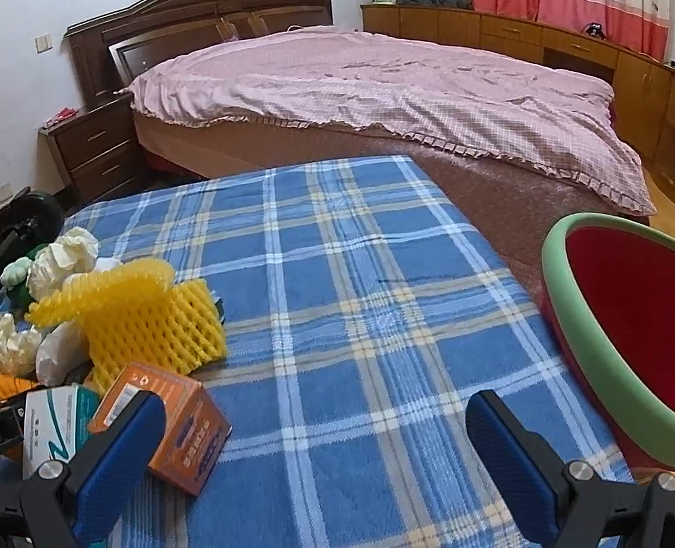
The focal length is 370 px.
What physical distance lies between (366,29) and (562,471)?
12.165 feet

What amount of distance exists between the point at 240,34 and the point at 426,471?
8.180ft

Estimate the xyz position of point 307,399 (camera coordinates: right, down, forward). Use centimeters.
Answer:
(-1.6, 6.8, 18.9)

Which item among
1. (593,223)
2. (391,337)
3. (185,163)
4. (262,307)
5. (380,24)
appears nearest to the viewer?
(391,337)

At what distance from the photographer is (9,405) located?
0.134 meters

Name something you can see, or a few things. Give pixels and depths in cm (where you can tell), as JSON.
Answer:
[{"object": "white-and-teal box", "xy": [52, 427], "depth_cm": 13.0}, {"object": "orange carton", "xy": [170, 427]}, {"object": "yellow foam net", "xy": [147, 317]}, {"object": "desk", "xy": [343, 328], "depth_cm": 22.5}]

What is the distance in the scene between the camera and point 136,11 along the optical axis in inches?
54.87

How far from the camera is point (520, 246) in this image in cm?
67.9

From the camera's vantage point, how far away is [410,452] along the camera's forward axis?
0.162m

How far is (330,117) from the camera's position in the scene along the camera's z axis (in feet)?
2.865

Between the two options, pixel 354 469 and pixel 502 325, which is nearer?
pixel 354 469

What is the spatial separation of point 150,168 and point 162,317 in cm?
175.0

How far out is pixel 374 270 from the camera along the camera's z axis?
26.5 cm

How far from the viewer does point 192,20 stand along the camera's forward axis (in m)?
1.690

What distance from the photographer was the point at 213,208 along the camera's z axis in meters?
0.349

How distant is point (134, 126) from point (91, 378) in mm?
1712

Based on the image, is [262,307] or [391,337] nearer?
[391,337]

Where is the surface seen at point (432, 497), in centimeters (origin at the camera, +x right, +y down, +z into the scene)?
(4.6, 10.3, 14.3)
